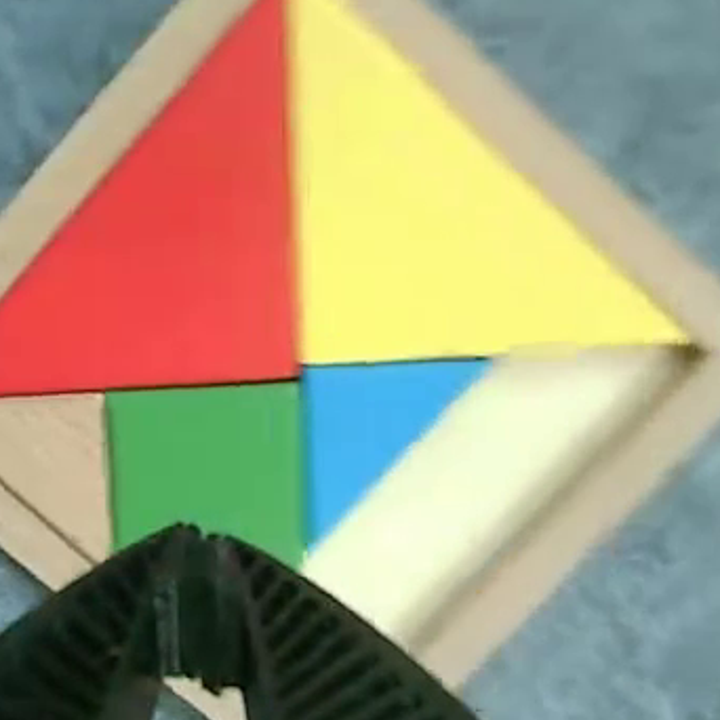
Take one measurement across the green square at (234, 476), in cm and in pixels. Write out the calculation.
True size ≈ 3.5 cm
Endpoints: (110, 482), (301, 474)
Size in pixels = sqrt((301 - 110)^2 + (482 - 474)^2) = 191 px
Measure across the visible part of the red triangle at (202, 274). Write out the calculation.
True size ≈ 4.5 cm
Endpoints: (100, 187), (295, 354)
Size in pixels = sqrt((295 - 100)^2 + (354 - 187)^2) = 257 px
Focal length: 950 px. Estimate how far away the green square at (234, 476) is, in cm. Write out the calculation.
Distance = focal length * true size / size in pixels = 950 * 3.5 / 191 = 17.4 cm
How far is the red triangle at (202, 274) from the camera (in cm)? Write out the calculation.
Distance = focal length * true size / size in pixels = 950 * 4.5 / 257 = 16.6 cm
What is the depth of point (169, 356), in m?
0.170
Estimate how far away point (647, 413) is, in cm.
17.5
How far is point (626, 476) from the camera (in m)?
0.176
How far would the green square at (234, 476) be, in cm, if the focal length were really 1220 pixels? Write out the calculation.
Distance = focal length * true size / size in pixels = 1220 * 3.5 / 191 = 22.4 cm
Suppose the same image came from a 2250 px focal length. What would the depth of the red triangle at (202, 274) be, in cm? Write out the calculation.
Distance = focal length * true size / size in pixels = 2250 * 4.5 / 257 = 39.4 cm
